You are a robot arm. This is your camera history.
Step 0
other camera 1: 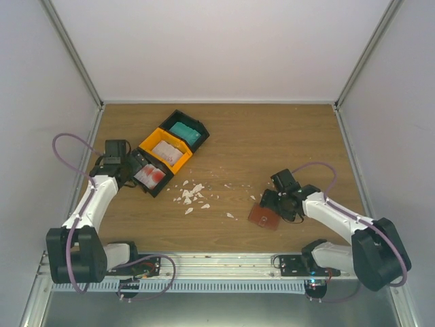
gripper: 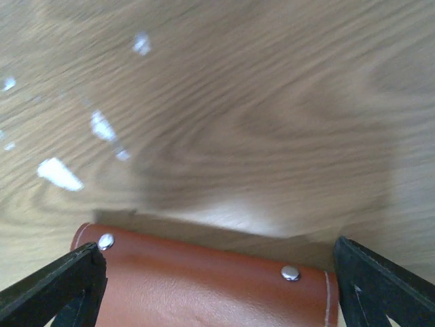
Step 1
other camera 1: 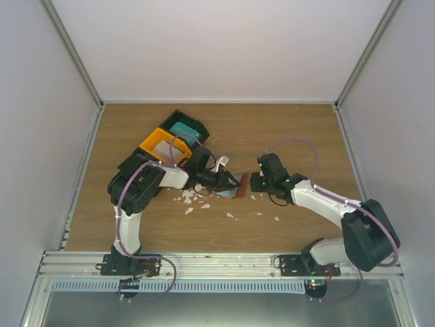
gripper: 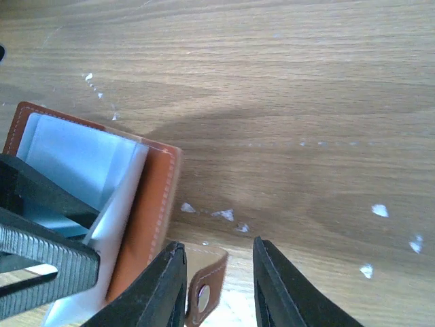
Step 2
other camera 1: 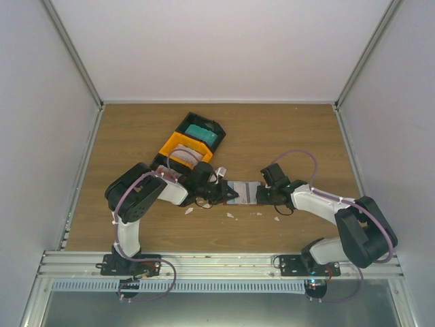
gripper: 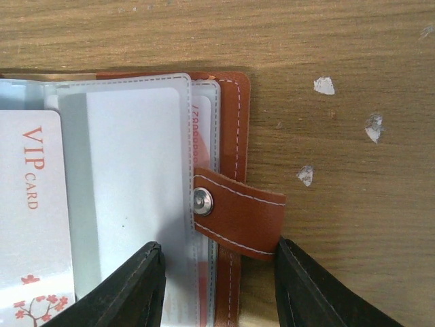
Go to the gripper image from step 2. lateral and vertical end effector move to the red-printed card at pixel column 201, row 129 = left 0.01 metres, then up 0.04 metres
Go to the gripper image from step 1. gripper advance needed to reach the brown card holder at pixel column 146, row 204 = 0.04 metres
